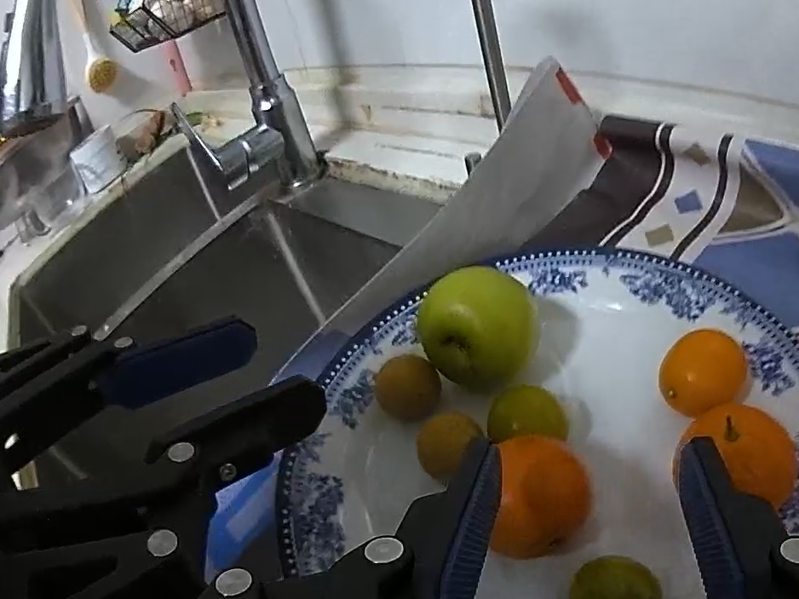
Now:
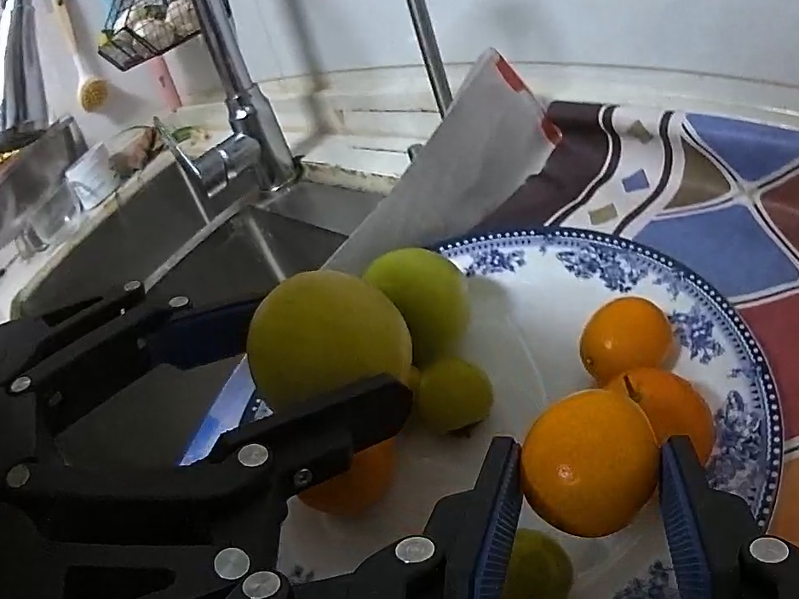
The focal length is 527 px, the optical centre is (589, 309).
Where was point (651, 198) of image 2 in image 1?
[705, 221]
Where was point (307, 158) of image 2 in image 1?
[331, 154]
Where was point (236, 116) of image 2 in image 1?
[260, 107]
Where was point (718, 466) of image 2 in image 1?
[796, 497]
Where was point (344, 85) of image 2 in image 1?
[374, 80]
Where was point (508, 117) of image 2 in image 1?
[566, 130]
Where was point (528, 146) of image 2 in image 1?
[581, 161]
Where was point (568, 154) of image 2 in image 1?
[619, 170]
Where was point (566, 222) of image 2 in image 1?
[622, 242]
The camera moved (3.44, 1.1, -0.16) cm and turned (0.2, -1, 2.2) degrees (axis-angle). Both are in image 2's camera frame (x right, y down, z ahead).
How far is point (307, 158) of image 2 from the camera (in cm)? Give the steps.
Match in image 1: (331, 154)
Lens distortion: too large to triangulate
Depth ≈ 44.5 cm
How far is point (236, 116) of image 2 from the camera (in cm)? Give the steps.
Match in image 1: (260, 107)
Lens distortion: too large to triangulate
Depth ≈ 37.7 cm
